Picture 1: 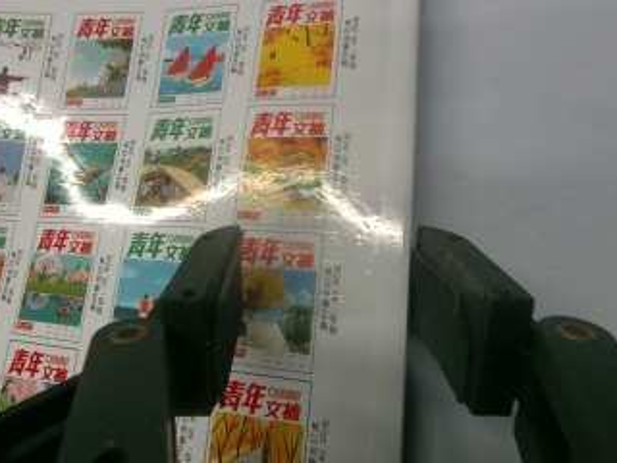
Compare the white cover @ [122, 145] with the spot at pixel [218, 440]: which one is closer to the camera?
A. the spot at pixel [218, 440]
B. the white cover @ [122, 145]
A
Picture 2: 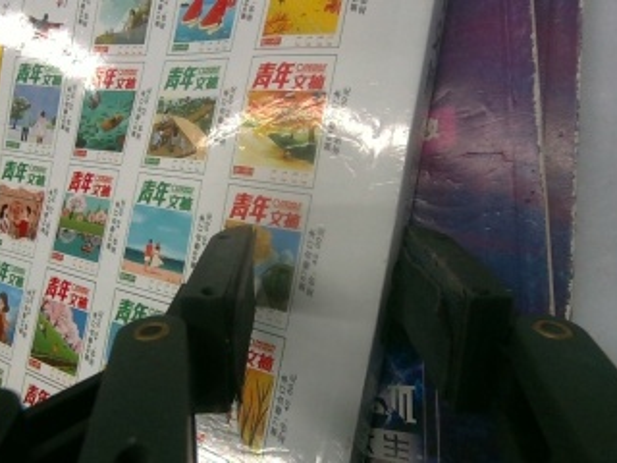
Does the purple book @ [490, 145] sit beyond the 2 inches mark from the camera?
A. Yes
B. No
A
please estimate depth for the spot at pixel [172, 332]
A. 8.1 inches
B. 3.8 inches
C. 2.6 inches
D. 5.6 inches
C
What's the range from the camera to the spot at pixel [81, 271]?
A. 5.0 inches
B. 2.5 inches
A
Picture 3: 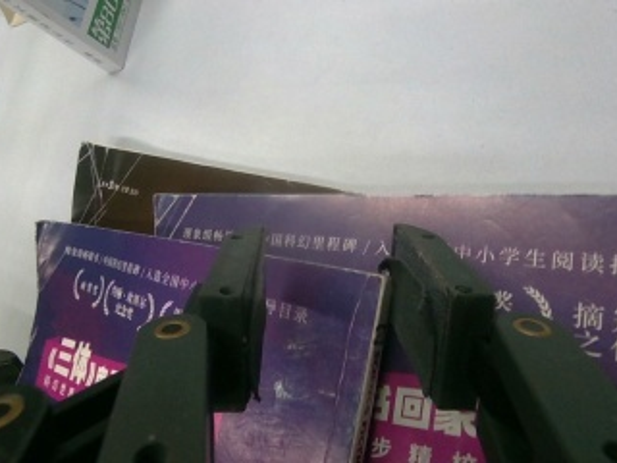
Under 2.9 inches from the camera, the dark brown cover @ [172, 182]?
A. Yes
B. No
B
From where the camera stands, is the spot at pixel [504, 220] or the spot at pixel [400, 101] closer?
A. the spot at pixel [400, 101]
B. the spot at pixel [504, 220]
B
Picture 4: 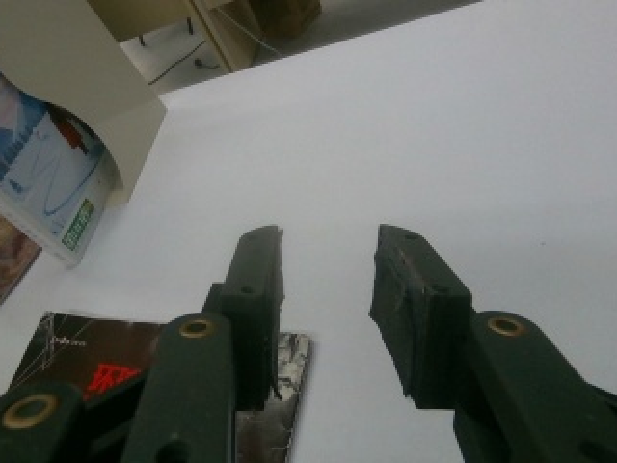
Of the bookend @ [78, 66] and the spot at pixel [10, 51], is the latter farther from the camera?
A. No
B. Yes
A
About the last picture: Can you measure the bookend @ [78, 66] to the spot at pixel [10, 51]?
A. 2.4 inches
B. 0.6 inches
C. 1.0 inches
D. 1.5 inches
A
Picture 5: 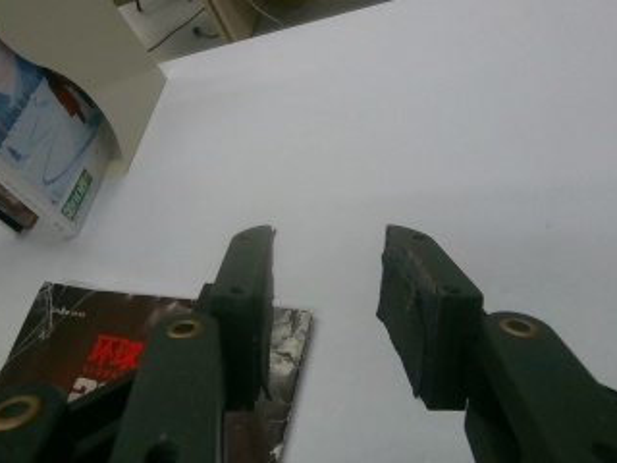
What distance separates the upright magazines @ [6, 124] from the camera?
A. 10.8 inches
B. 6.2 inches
A
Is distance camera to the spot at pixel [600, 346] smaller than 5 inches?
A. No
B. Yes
A
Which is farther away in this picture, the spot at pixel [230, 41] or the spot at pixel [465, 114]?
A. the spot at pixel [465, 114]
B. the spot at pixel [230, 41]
B
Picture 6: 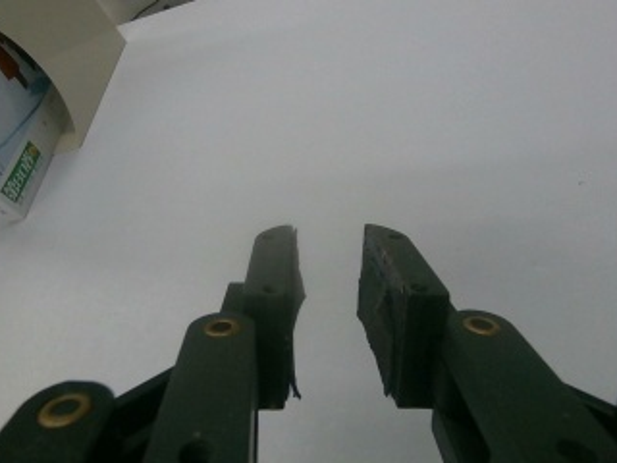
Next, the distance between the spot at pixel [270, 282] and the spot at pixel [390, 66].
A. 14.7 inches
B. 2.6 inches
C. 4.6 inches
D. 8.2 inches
D
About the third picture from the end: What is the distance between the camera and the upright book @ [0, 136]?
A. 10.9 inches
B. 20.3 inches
A
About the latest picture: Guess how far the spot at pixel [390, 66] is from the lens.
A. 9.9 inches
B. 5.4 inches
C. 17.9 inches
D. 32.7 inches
A
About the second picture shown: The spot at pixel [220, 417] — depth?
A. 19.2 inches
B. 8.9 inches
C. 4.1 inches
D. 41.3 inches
C
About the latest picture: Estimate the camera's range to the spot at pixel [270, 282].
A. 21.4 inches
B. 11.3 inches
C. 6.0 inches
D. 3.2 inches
D
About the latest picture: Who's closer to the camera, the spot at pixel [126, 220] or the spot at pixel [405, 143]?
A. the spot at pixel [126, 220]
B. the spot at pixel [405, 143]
B
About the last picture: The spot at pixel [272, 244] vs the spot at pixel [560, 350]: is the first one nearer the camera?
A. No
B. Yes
B
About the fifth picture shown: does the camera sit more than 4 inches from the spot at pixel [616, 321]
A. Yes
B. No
A
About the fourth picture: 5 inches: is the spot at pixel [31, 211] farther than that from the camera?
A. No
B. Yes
B
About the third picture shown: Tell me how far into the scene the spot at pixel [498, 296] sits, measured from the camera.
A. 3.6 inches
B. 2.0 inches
A
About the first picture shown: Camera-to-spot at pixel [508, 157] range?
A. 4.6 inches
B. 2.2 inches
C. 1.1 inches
A
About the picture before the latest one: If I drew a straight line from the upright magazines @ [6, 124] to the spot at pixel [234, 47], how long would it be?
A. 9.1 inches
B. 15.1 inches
A
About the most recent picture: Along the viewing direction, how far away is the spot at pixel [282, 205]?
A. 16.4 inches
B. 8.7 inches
B
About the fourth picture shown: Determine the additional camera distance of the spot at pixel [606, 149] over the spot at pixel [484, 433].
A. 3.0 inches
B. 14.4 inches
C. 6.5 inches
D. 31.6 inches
C
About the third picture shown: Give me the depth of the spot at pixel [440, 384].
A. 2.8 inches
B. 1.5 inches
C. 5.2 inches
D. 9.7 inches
A
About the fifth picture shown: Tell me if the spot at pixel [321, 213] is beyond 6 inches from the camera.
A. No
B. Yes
B
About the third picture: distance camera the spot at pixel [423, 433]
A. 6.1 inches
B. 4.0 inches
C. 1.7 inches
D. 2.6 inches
B
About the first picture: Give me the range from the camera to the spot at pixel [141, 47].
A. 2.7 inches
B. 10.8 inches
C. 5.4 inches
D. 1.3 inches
C
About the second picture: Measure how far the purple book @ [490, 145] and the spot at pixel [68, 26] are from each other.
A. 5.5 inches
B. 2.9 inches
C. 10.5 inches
A
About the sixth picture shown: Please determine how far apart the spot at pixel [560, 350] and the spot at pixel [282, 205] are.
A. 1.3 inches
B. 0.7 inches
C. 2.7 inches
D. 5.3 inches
D
